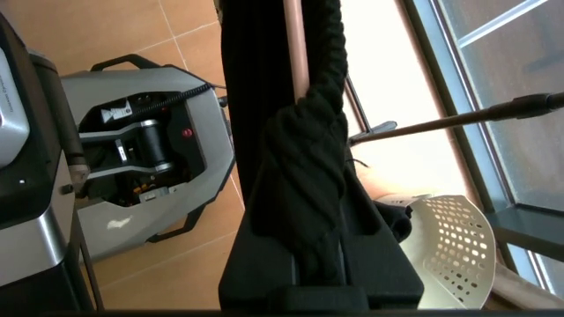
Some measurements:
- How far from the camera would you say the spot at pixel <17, 273> is?
- Maybe 25.4 cm.
- Would you say the spot at pixel <190, 167> or the spot at pixel <450, 103> is farther from the camera?
- The spot at pixel <450, 103> lies farther out.
- Depth-wise, which is further back, the spot at pixel <389, 29> or the spot at pixel <32, 195>?
- The spot at pixel <389, 29> is deeper.
- Which sits further from the lens, the spot at pixel <39, 165> or the spot at pixel <221, 202>?
- The spot at pixel <221, 202> is the farther one.
- Please compute the straight-line distance between the spot at pixel <39, 165> and the spot at pixel <32, 195>.
- roughly 3.1 cm
- What's the as-the-crow-flies distance from the spot at pixel <221, 202> to the spot at pixel <190, 167>?
- Approximately 26.1 cm.
